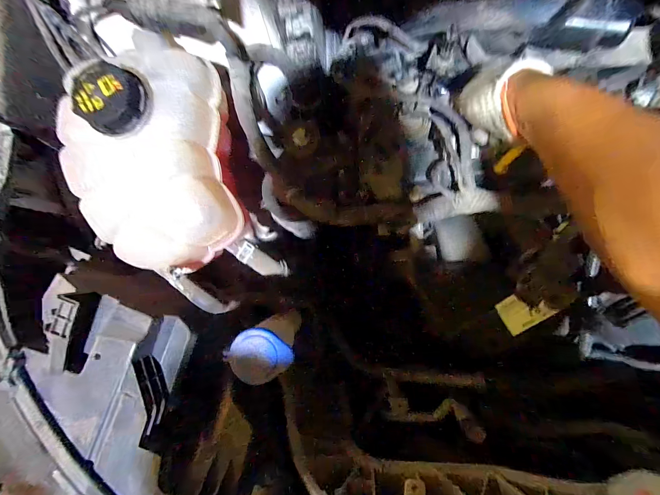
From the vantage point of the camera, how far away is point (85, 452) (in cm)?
26.5

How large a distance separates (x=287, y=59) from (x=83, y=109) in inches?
9.46

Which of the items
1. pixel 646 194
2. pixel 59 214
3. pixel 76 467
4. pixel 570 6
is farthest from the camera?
pixel 59 214

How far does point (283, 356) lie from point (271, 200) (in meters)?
0.26

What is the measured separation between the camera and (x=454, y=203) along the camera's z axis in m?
0.38

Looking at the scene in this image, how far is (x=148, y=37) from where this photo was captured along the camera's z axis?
0.32 m

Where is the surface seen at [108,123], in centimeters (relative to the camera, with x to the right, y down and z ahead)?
(-19.7, -11.0, 26.9)

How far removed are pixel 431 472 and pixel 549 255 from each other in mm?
277

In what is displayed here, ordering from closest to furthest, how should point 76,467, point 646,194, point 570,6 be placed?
point 646,194 < point 76,467 < point 570,6

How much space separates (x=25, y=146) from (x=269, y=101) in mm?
308

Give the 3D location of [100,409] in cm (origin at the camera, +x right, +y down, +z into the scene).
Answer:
(-20.6, 14.6, 27.2)

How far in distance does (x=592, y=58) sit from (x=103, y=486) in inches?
26.93

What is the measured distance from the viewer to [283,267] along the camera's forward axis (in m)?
0.42

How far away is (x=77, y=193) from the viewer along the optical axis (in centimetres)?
31.4

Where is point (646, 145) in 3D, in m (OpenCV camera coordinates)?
(0.195, -0.063, 0.187)

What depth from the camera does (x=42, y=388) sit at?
10.68 inches

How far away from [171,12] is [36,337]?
325mm

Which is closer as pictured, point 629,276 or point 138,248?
point 629,276

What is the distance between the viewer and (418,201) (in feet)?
1.34

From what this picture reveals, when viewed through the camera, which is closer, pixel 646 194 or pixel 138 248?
pixel 646 194

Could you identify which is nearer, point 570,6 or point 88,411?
point 88,411

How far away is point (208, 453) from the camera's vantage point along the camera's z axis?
0.29m

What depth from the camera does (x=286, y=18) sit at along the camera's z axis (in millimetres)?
390
